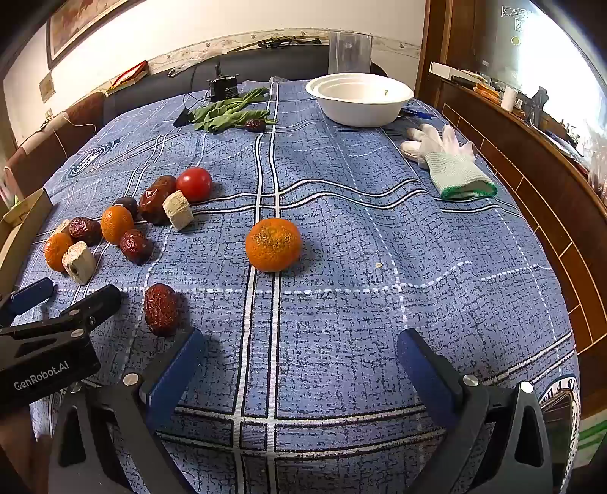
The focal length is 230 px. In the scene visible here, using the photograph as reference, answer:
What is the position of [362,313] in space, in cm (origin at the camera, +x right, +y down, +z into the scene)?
(3.3, 2.7, 11.9)

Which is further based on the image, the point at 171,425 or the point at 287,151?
the point at 287,151

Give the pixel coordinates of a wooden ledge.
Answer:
[539,182]

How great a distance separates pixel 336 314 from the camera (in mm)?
119

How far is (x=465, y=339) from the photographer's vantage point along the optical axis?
0.09m

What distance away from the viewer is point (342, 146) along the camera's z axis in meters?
0.22

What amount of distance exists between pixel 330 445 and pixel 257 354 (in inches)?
2.18

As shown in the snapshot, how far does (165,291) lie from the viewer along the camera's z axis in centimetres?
11.1

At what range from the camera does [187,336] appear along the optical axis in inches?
3.55

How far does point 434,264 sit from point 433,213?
39 mm

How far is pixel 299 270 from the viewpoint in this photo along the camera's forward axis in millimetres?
136

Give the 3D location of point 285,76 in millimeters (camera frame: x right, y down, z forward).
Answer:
(-71, -940, 906)

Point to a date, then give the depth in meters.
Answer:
[161, 309], 0.105 meters

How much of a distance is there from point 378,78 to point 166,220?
363 mm

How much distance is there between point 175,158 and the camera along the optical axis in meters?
0.22

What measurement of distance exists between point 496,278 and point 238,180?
22.5cm

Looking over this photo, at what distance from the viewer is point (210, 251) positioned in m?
0.15

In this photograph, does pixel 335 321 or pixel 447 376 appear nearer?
pixel 447 376

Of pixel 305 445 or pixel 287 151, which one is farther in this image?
pixel 287 151

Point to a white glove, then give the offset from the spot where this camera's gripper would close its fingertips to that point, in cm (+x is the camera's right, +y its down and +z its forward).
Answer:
[450,162], offset (15.0, -13.7, 5.4)

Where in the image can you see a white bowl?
(359, 99)
